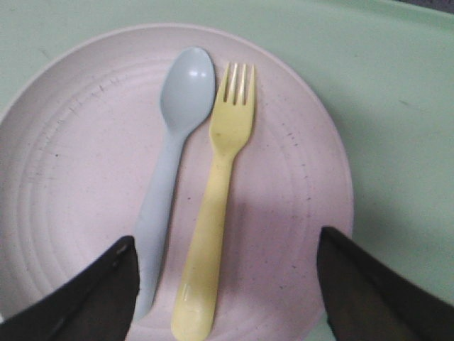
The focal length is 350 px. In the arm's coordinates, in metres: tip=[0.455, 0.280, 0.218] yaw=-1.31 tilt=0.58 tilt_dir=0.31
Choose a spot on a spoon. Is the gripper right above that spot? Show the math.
Spoon: pixel (188, 88)
Where the gripper would land: (238, 250)
Error right in the picture ≈ -0.028 m
Error up in the picture ≈ 0.097 m
Picture right, in the arm's axes = (cos(yaw), sin(yaw)) = (cos(-1.31), sin(-1.31)) = (0.258, -0.966)
Picture up, in the arm's axes = (-sin(yaw), cos(yaw)) = (0.966, 0.258)
Move = error right · picture right + error up · picture up = -0.028 · (0.258, -0.966) + 0.097 · (0.966, 0.258) = (0.086, 0.052) m
New position = tip + move = (0.455, 0.280) + (0.086, 0.052) = (0.541, 0.332) m
Distance to move = √(0.086² + 0.052²) = 0.100 m
Lined up (within 0.02 m)? 0.100 ≥ 0.02, so no
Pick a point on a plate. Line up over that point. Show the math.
Plate: pixel (81, 133)
Where the gripper would land: (238, 250)
Error right in the picture ≈ -0.096 m
Error up in the picture ≈ 0.072 m
Picture right, in the arm's axes = (cos(yaw), sin(yaw)) = (cos(-1.31), sin(-1.31)) = (0.258, -0.966)
Picture up, in the arm's axes = (-sin(yaw), cos(yaw)) = (0.966, 0.258)
Move = error right · picture right + error up · picture up = -0.096 · (0.258, -0.966) + 0.072 · (0.966, 0.258) = (0.045, 0.111) m
New position = tip + move = (0.455, 0.280) + (0.045, 0.111) = (0.500, 0.391) m
Distance to move = √(0.045² + 0.111²) = 0.120 m
Already lined up (within 0.02 m)? 0.120 ≥ 0.02, so no
